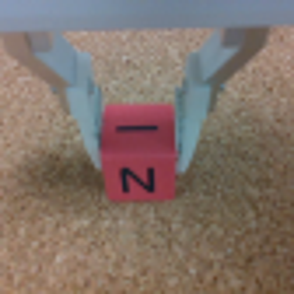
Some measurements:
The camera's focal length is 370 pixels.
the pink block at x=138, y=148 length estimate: 4.5 cm
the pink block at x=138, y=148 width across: 3.1 cm
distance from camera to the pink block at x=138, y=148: 16.4 cm
